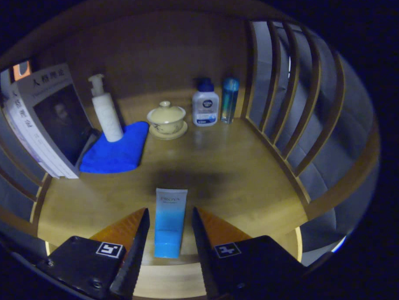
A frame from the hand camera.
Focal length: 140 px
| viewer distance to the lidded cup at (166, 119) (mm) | 252 |
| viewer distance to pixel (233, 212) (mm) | 154 |
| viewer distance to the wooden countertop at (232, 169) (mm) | 213 |
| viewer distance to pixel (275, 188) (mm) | 182 |
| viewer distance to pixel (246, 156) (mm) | 234 |
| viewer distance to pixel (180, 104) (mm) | 323 |
